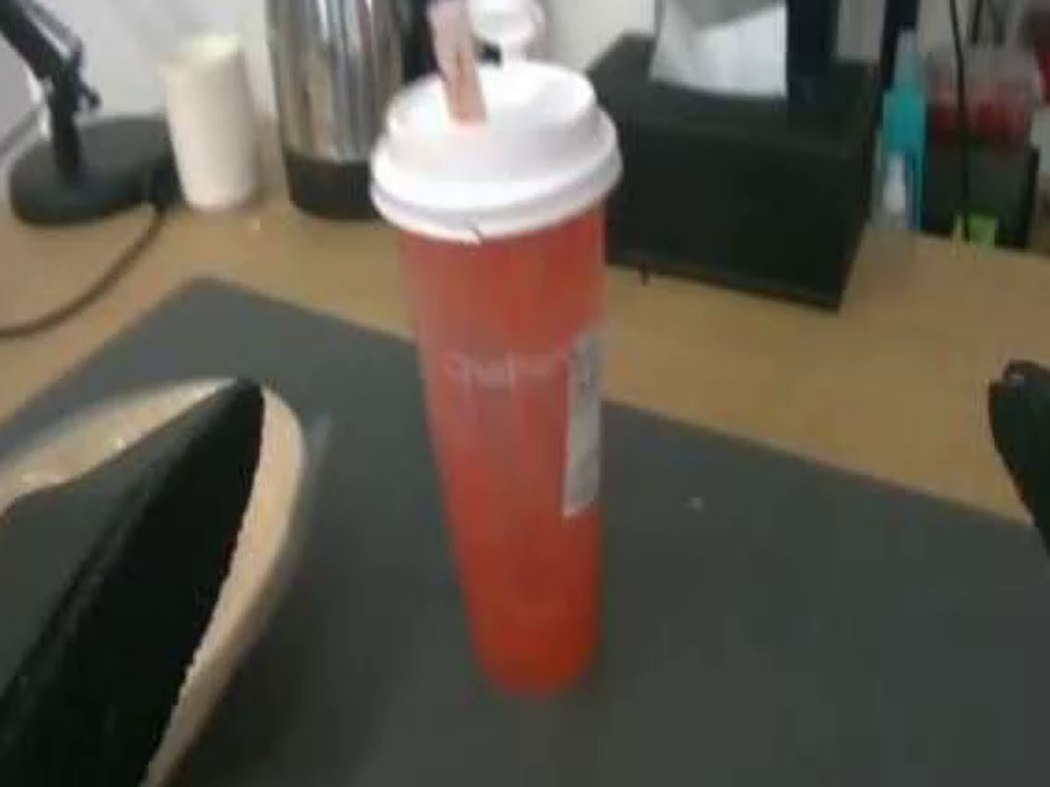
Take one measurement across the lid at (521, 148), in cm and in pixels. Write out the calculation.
Physical span ≈ 8.6 cm
Endpoints: (372, 171), (614, 134)
Span in the image = sqrt((614 - 372)^2 + (171 - 134)^2) = 245 px
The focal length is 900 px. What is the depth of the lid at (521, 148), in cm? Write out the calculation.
Depth = focal length * physical span / span in the image = 900 * 8.6 / 245 = 31.6 cm
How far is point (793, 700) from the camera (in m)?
0.380
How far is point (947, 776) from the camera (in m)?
0.351
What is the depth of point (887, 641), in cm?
39.9
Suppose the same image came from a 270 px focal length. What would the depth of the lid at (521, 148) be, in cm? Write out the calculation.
Depth = focal length * physical span / span in the image = 270 * 8.6 / 245 = 9.5 cm
